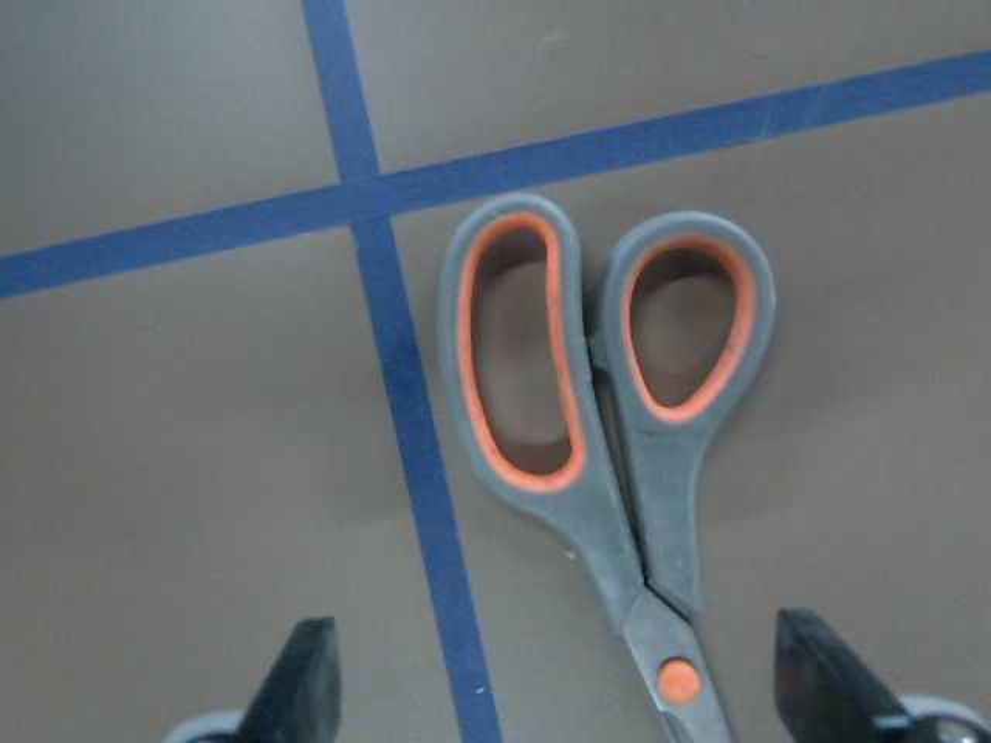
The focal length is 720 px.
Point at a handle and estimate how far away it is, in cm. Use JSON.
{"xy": [576, 499], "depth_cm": 16.6}
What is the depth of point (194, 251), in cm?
17.4
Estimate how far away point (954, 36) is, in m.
0.171
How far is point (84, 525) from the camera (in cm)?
17.8
